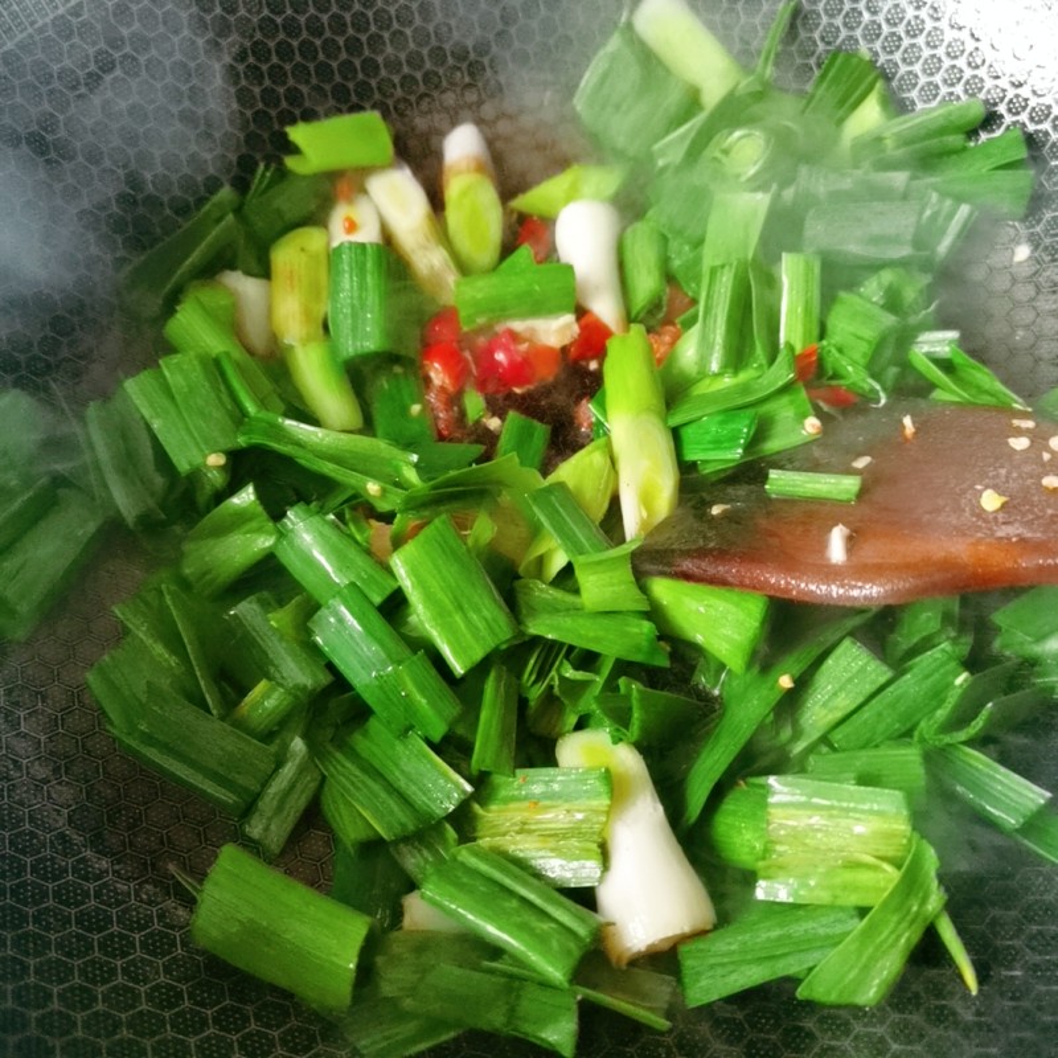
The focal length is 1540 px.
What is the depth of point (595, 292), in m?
0.346
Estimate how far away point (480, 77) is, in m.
0.358
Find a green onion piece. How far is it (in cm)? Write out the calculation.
Location: (638, 433)
Edges: (632, 324), (648, 530)
Span in the image = √((648 − 632)² + (530 − 324)²) = 207 px
Actual span ≈ 4.3 cm
Depth = focal length × actual span / span in the image = 1540 × 4.3 / 207 = 32.0 cm
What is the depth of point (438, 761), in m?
0.298
